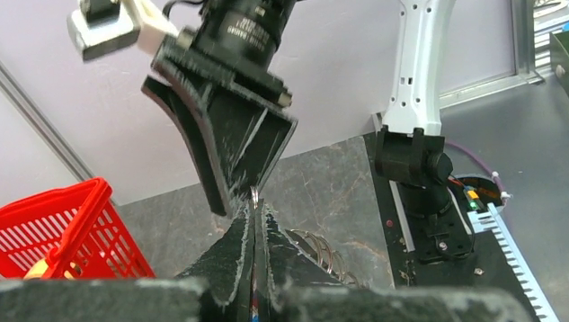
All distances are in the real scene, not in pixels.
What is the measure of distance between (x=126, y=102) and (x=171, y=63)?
69.5cm

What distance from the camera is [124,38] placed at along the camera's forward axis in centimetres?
24.7

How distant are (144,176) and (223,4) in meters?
0.79

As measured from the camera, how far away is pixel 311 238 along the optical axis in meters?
0.63

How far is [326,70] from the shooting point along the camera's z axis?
0.80 m

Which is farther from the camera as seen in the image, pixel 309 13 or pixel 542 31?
pixel 542 31

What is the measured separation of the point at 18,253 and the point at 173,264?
26.8 cm

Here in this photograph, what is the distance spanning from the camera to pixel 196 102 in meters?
0.24

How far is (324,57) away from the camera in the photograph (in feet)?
2.56

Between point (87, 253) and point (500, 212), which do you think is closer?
point (87, 253)

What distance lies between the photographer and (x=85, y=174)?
968 millimetres

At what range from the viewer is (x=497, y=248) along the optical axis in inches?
19.86

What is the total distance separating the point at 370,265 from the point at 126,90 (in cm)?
63.3

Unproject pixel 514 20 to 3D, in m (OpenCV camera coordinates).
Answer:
(0.413, -0.254, 0.720)

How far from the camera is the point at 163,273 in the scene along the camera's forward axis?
0.72 metres

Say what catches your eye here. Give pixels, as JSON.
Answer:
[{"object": "coil", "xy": [321, 254]}]

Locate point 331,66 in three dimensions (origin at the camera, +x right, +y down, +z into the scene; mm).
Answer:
(93, -191, 790)

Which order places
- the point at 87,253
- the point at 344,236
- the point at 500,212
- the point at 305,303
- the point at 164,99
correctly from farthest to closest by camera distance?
the point at 344,236 > the point at 500,212 > the point at 87,253 > the point at 164,99 > the point at 305,303
